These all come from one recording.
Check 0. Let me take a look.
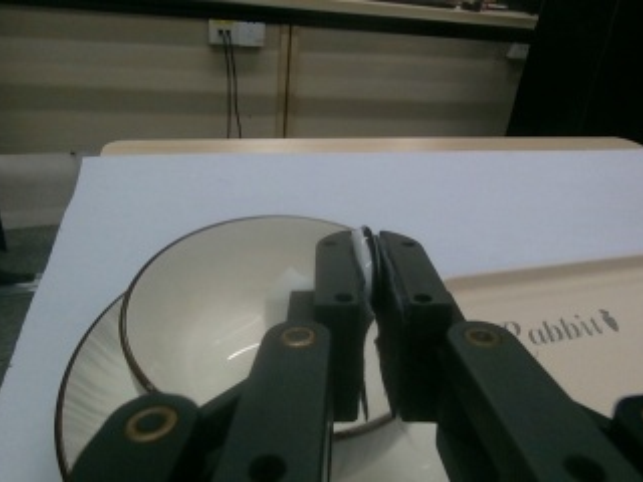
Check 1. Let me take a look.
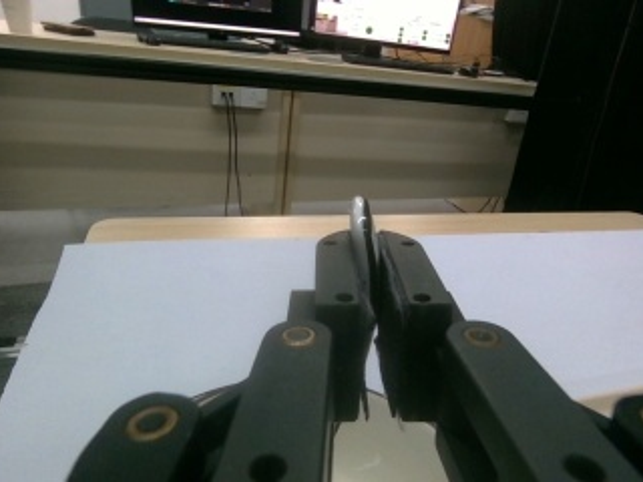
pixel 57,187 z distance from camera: 50 in.
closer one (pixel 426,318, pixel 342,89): Pixel 426,318.
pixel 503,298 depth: 15 in.
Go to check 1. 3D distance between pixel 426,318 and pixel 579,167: 63 in.
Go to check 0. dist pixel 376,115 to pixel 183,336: 61 in.
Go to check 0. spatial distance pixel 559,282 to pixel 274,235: 9 in.
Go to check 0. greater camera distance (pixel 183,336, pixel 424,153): Pixel 424,153.
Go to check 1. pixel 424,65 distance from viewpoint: 63 in.
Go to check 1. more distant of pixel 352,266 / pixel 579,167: Pixel 579,167.
